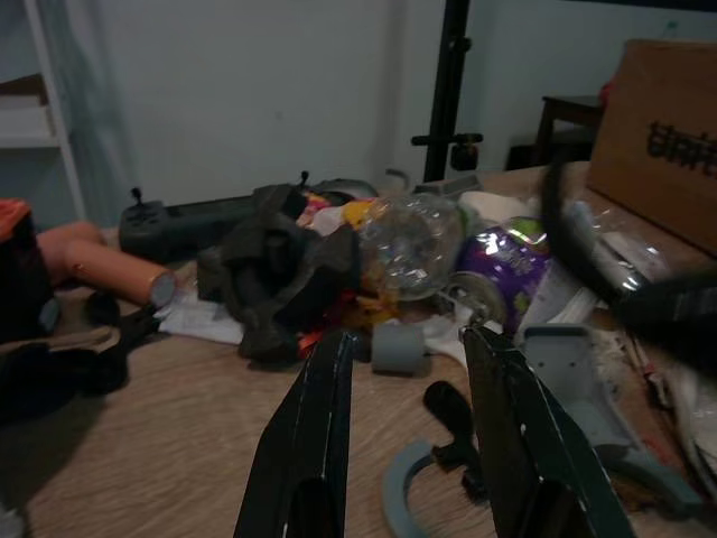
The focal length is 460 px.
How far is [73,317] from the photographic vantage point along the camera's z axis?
1.042 ft

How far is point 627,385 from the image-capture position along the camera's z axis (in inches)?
10.77

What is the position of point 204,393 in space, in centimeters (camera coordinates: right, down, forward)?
(-9.2, 7.4, 26.0)

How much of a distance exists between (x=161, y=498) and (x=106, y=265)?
19.4 cm

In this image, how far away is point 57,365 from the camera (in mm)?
253

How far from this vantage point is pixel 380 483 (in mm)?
215

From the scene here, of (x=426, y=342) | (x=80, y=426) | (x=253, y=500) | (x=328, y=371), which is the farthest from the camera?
(x=426, y=342)

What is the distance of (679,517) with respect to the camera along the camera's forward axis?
0.206m

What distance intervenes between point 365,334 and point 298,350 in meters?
0.050

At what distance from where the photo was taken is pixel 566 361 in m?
0.272

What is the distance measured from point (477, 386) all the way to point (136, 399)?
8.77 inches

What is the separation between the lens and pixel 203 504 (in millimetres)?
199

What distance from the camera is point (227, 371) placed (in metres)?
0.278

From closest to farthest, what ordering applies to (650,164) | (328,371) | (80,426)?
(328,371) < (80,426) < (650,164)

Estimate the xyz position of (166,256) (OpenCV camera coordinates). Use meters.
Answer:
(-0.162, -0.007, 0.373)

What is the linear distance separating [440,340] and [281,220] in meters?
0.130

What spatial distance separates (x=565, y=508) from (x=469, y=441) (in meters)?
0.179

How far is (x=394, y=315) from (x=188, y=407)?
147 mm

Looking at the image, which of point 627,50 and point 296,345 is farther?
point 627,50

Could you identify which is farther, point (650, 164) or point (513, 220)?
point (650, 164)

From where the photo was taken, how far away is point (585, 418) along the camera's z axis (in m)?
0.243

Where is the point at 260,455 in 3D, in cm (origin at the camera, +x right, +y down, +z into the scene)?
(-1.6, 3.0, 7.1)

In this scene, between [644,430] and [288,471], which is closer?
[288,471]
